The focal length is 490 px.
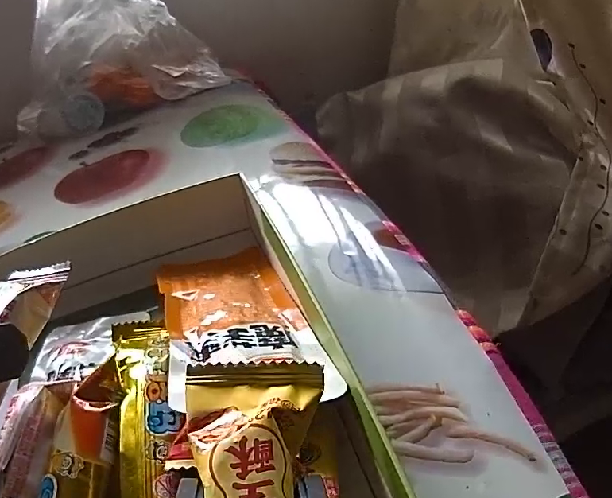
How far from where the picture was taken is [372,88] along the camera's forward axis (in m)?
0.603

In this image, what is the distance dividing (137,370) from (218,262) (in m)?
0.093

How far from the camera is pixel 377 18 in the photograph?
0.626 m

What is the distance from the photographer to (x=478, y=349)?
0.185m

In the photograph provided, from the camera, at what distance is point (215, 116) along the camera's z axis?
0.421m

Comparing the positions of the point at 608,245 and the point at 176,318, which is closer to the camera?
the point at 176,318

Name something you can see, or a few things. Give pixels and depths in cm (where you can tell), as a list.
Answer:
- yellow peanut-crisp packet (253,453): 10.6 cm
- box (313,293)

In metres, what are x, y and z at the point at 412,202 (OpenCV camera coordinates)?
(0.121, -0.056, 0.552)

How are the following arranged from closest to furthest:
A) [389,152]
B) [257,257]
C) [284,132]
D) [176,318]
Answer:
[176,318]
[257,257]
[284,132]
[389,152]

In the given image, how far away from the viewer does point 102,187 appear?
13.75 inches

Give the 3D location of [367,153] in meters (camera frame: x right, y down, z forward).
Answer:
(0.075, -0.116, 0.583)

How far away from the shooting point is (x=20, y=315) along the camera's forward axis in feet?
0.483

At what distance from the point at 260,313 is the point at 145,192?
0.180 meters

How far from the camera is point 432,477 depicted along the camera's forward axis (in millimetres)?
141

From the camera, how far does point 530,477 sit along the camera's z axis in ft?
0.450

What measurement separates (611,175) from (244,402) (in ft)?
1.552

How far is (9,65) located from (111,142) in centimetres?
24.1

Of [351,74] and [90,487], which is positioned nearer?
[90,487]
